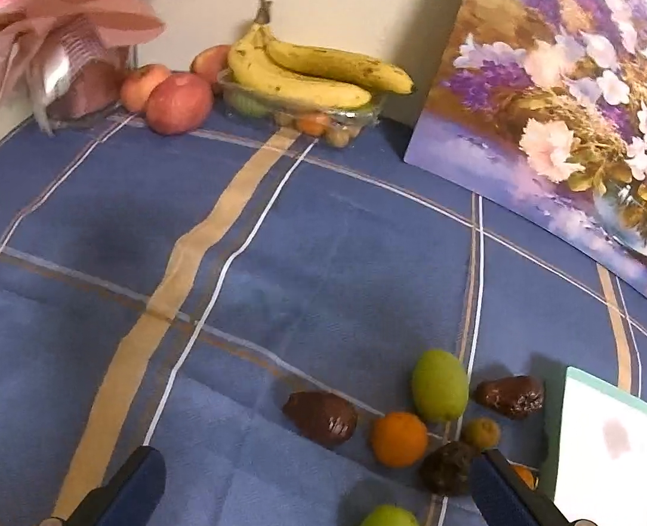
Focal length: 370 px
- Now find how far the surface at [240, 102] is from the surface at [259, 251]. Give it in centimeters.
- Around 20.7 centimeters
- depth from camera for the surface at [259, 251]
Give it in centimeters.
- Around 28.6 centimeters
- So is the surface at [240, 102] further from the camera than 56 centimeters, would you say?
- No
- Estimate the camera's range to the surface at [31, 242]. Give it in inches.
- Around 10.2 inches
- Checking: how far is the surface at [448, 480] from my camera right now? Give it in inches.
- Around 7.2 inches
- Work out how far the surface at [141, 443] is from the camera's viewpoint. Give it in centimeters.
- Around 18.3 centimeters
